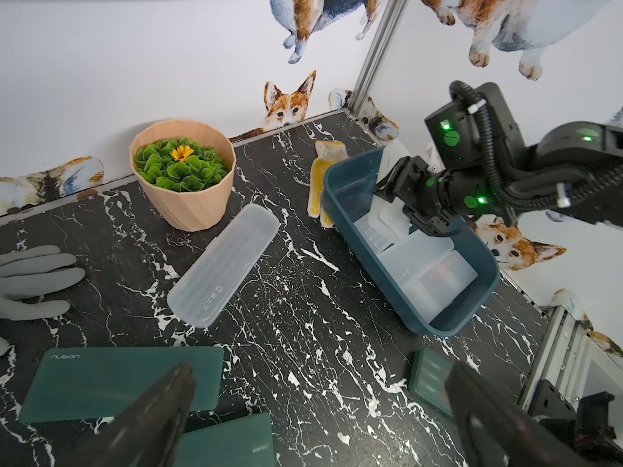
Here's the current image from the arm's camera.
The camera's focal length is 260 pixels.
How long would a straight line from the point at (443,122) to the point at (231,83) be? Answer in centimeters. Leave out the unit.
41.8
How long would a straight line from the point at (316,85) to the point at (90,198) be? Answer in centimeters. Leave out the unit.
51.8
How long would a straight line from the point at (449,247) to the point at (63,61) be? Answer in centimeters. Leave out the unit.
68.2
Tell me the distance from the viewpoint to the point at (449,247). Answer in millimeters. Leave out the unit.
544
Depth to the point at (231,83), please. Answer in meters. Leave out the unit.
0.505
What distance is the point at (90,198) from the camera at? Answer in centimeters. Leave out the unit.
44.5
